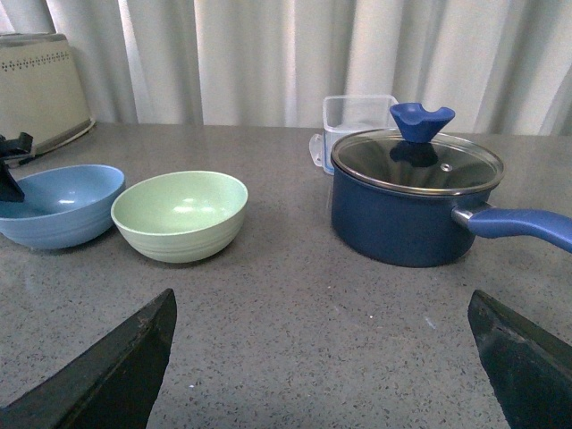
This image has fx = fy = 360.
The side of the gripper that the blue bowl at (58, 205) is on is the left.
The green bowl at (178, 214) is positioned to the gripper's left.
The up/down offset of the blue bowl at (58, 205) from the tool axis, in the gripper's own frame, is 5.2 inches down.
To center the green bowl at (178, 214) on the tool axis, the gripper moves 5.4 inches to the left and 5.4 inches down.
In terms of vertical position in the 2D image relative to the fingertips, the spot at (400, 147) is further up.
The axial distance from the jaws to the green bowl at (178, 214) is 11.5 inches.
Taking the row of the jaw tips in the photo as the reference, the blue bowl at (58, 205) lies above it.
